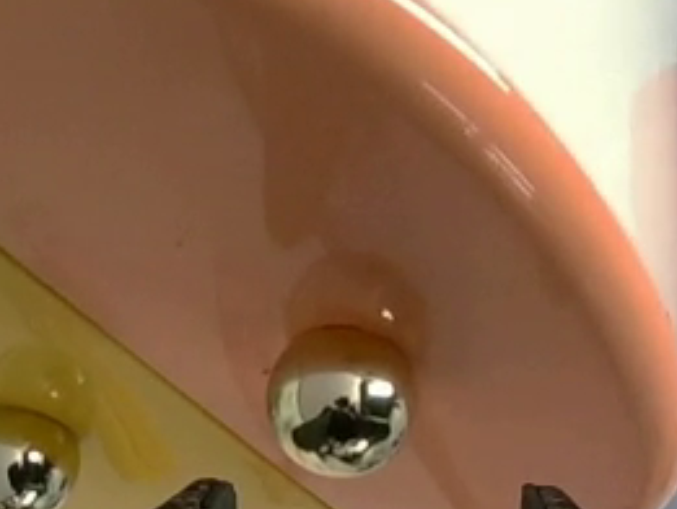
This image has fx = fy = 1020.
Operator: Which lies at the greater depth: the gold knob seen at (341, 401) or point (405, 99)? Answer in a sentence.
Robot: When the gold knob seen at (341, 401) and point (405, 99) are compared by camera distance, the farther is the gold knob seen at (341, 401).
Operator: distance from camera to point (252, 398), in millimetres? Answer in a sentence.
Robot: In camera coordinates, point (252, 398) has a depth of 175 millimetres.
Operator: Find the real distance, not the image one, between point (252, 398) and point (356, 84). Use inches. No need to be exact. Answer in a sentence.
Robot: A string stretched from point (252, 398) to point (356, 84) would measure 3 inches.
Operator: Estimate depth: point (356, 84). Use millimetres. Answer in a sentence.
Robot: Point (356, 84) is at a depth of 118 millimetres.
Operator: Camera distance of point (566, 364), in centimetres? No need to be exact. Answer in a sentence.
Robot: Relative to the camera, point (566, 364) sits at a depth of 15 centimetres.
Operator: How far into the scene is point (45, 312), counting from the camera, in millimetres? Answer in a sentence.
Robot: The camera is separated from point (45, 312) by 164 millimetres.
